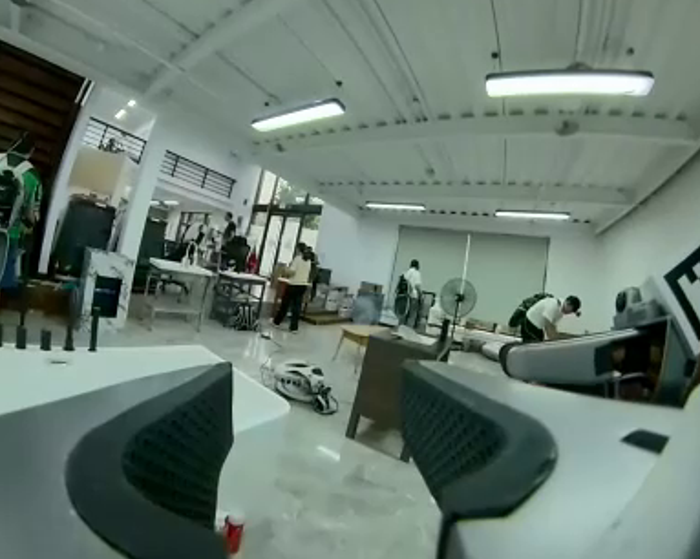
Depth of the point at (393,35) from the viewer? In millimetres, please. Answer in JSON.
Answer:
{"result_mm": 1546}
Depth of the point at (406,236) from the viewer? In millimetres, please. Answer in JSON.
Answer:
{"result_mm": 5586}
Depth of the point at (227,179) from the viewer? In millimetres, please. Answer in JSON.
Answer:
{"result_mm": 5279}
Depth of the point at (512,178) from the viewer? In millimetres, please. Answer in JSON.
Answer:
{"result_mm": 3595}
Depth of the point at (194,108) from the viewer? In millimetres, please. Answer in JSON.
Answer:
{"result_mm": 2887}
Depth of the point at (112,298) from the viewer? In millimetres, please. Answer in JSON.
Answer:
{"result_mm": 2245}
